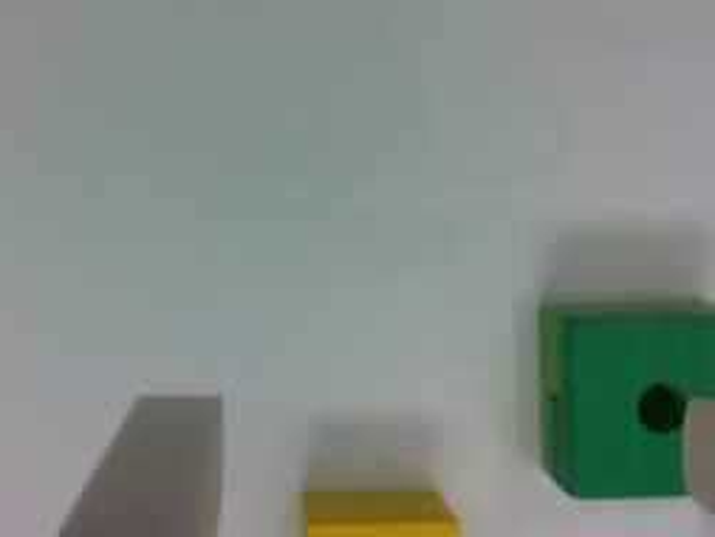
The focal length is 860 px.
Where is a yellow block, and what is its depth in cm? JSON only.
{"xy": [380, 510], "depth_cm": 27.7}
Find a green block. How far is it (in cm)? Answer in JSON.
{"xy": [628, 397], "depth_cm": 26.5}
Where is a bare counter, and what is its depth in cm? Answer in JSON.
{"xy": [235, 142], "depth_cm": 29.2}
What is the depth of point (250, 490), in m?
0.29
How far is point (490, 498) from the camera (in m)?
0.30
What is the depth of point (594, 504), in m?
0.30
